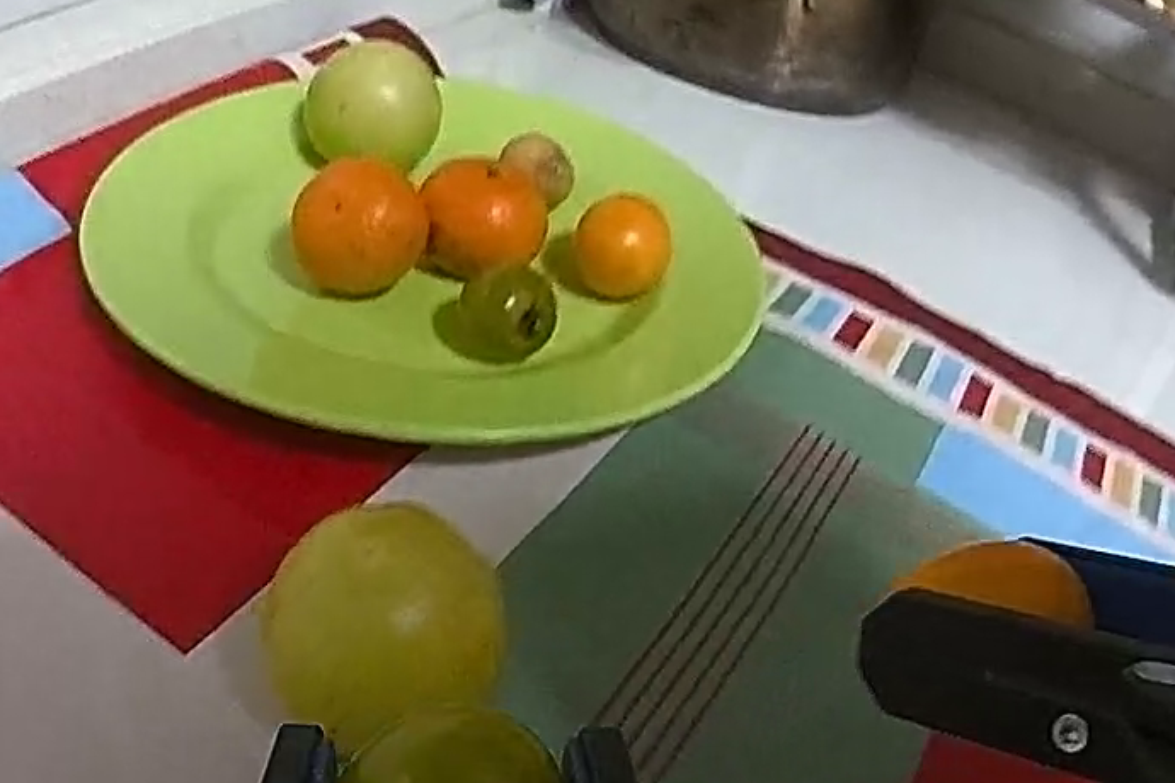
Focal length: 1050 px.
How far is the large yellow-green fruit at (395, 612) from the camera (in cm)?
19.6
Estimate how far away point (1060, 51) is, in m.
0.546
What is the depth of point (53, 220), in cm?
32.4
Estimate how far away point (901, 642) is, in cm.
13.6
